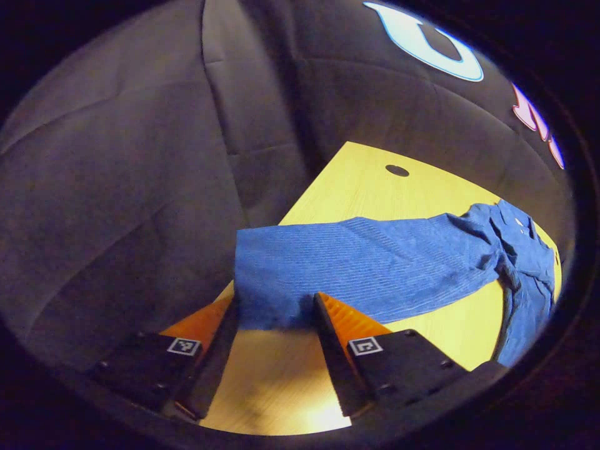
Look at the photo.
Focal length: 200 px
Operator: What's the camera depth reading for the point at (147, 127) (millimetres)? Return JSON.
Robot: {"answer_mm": 297}
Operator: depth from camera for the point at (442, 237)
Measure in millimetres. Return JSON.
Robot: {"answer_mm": 243}
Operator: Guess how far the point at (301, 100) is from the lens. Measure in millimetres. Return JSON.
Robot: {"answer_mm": 484}
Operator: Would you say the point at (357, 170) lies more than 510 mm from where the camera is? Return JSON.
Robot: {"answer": false}
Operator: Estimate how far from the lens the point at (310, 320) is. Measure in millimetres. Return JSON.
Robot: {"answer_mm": 152}
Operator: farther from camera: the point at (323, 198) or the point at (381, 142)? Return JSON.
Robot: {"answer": "point at (381, 142)"}
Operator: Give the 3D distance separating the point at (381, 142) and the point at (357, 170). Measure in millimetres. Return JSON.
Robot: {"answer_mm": 210}
